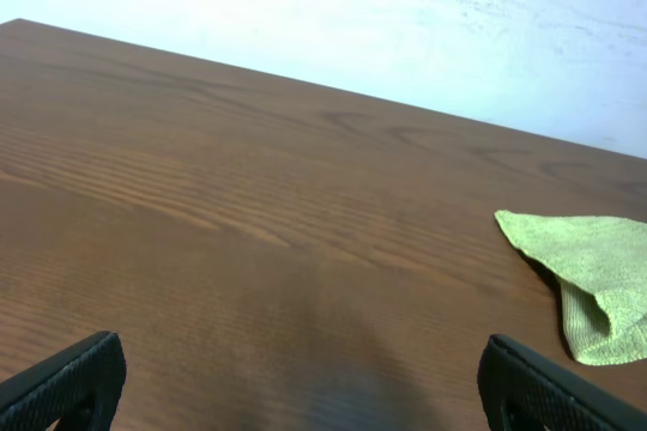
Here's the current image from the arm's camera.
Figure out whether the light green cloth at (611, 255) lies left or right of the hand.
right

How much approach distance remains between the fingertips and the light green cloth in mm?
approx. 260 mm

